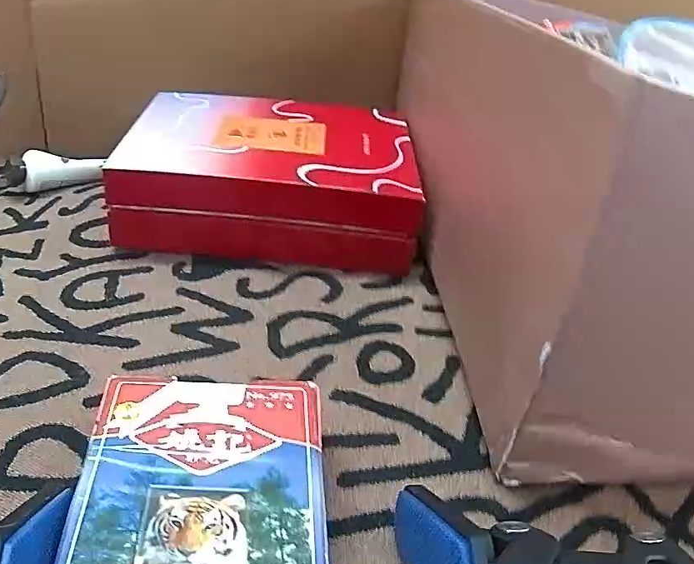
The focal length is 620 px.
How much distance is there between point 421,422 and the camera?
194 mm

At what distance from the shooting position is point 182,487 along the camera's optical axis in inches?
4.78

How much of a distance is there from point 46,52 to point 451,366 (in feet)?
0.991

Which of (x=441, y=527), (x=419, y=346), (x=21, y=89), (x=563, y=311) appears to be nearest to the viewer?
(x=441, y=527)

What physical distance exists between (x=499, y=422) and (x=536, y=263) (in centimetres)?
4.8

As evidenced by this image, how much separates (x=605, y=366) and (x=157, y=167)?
18.9cm

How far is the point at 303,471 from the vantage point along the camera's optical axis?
139mm

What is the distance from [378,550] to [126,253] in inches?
7.14

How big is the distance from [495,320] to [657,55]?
0.524 feet

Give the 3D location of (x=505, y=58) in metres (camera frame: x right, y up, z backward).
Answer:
(0.052, 0.071, -0.186)

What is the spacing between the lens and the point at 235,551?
0.362 feet

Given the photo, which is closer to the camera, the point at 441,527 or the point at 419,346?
the point at 441,527

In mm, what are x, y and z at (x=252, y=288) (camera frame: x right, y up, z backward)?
(-38, -3, -253)

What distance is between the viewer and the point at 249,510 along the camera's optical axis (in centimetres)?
11.9

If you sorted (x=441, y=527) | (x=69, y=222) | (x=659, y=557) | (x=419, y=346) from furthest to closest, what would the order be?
(x=69, y=222)
(x=419, y=346)
(x=441, y=527)
(x=659, y=557)

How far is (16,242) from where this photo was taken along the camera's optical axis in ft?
0.879

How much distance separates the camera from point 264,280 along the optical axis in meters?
0.259

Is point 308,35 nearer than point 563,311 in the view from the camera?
No

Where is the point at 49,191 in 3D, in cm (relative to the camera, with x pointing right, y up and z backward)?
(-15.8, 5.2, -30.7)

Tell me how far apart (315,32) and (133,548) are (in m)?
0.312

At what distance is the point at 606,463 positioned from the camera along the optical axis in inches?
6.68

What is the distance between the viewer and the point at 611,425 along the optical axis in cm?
16.2

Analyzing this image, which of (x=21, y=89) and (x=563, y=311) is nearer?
(x=563, y=311)
